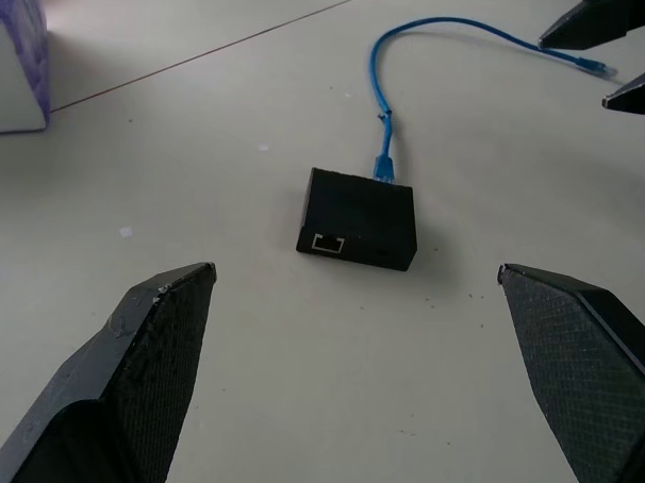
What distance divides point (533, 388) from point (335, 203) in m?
0.141

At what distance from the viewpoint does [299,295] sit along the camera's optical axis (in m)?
0.192

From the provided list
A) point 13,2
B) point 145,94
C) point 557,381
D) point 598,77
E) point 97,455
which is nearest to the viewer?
point 97,455

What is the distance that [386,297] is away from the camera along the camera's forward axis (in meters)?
0.200

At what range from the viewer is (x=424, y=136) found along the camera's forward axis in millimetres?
298

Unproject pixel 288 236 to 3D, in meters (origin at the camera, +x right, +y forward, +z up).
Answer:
(-0.017, 0.216, 0.002)

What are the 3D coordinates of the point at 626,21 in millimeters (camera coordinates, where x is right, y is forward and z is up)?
(179, 245, 130)

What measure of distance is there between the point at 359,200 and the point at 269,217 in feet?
0.157

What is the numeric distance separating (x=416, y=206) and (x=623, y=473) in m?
0.196

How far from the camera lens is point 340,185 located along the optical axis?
22.0 cm

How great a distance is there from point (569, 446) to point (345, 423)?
9.4 centimetres

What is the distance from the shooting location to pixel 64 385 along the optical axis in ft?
0.188

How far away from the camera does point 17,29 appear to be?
194mm

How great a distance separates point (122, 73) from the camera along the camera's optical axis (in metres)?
0.281

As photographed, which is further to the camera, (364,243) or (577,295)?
(364,243)

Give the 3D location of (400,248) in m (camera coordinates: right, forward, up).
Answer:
(0.038, 0.204, -0.003)

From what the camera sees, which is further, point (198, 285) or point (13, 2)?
point (13, 2)

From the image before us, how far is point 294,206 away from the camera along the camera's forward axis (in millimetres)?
232

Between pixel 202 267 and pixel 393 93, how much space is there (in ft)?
0.909

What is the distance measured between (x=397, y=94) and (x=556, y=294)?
282 mm

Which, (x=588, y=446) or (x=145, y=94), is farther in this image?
(x=145, y=94)

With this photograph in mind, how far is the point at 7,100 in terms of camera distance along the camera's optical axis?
21.0 centimetres

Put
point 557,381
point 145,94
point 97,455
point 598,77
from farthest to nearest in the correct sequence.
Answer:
1. point 598,77
2. point 145,94
3. point 557,381
4. point 97,455
